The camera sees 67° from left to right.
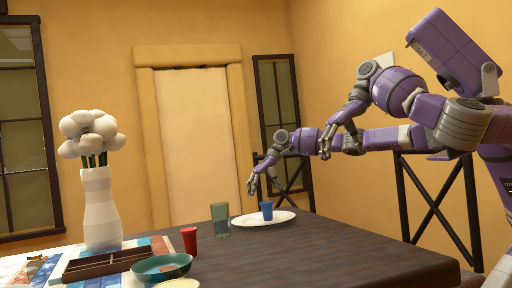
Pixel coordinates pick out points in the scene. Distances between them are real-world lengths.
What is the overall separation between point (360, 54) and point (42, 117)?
2769 millimetres

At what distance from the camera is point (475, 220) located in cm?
155.5

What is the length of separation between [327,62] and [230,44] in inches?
39.85

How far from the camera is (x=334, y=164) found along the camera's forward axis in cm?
371.0

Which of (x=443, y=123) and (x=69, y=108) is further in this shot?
(x=69, y=108)

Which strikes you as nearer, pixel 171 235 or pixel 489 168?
pixel 489 168

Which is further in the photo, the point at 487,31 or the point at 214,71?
the point at 214,71

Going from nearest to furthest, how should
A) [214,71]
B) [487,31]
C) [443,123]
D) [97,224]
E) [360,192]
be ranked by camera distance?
[443,123] → [97,224] → [487,31] → [360,192] → [214,71]

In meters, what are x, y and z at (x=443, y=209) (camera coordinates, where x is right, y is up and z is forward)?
(1.197, -0.418, 2.489)

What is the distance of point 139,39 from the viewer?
12.422 ft

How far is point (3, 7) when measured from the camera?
10.930 ft

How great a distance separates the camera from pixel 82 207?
3.592 m

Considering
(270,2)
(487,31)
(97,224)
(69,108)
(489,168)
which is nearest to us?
(489,168)

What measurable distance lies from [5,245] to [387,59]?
350.8 centimetres

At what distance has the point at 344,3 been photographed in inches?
128.30

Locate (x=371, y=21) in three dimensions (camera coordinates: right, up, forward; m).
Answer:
(0.875, 0.928, 2.954)

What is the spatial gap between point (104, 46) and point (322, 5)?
2.075 m

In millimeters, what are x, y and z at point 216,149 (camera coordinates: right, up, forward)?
(-402, -56, 3972)

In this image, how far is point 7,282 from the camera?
1118mm

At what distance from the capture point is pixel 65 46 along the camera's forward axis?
3572 millimetres

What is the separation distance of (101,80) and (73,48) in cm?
37.1

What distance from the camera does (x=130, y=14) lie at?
3764mm

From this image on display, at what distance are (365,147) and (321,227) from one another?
0.336 metres
